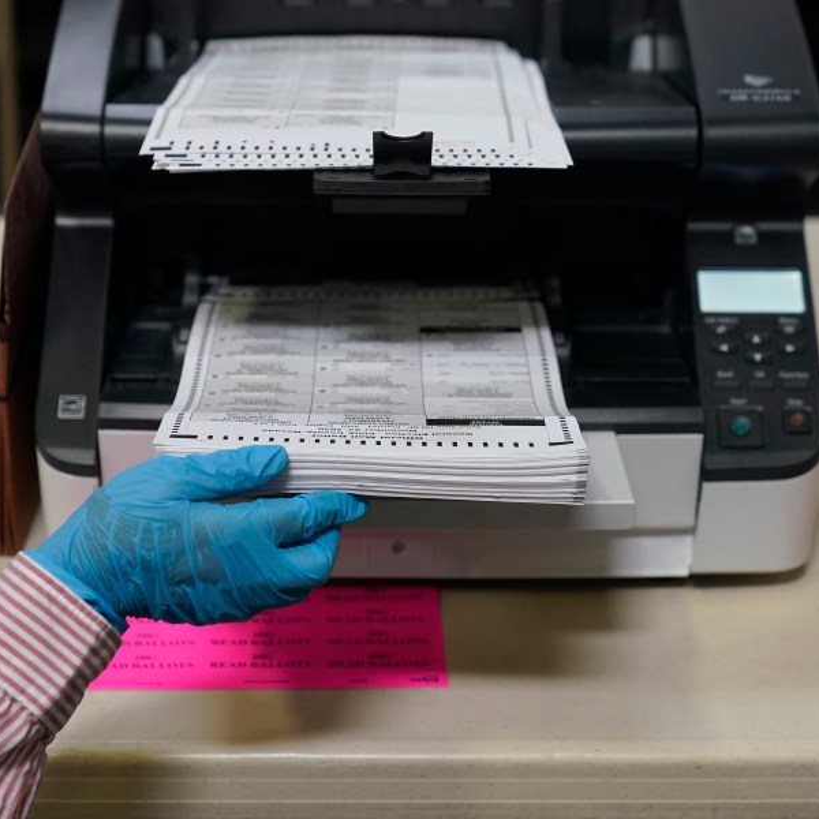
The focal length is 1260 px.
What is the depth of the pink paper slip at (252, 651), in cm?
83.2
